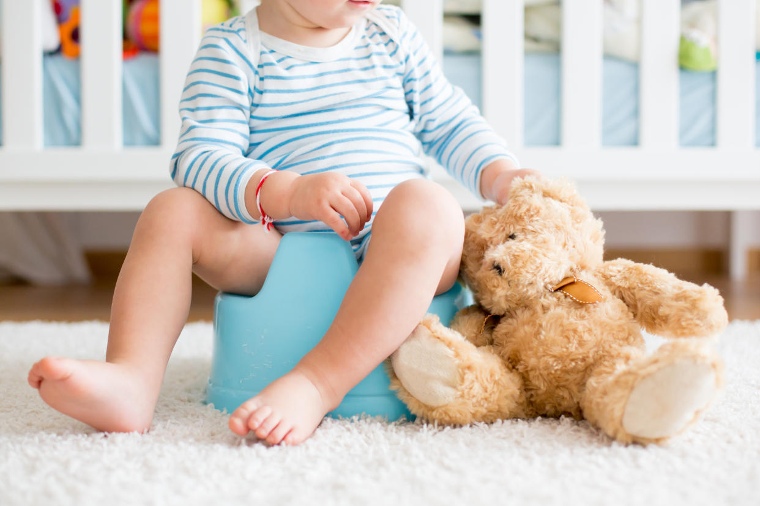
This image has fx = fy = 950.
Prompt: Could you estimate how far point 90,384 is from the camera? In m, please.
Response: Somewhere near 0.703 meters.

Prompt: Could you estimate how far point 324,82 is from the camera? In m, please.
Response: Somewhere near 0.936 meters.

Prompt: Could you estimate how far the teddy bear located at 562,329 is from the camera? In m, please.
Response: Somewhere near 0.749 meters.

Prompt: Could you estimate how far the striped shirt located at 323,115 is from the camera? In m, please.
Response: Somewhere near 0.927 meters.

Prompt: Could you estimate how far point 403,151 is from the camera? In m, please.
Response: Somewhere near 0.948 meters.

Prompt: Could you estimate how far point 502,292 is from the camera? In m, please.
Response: Somewhere near 0.778 meters.

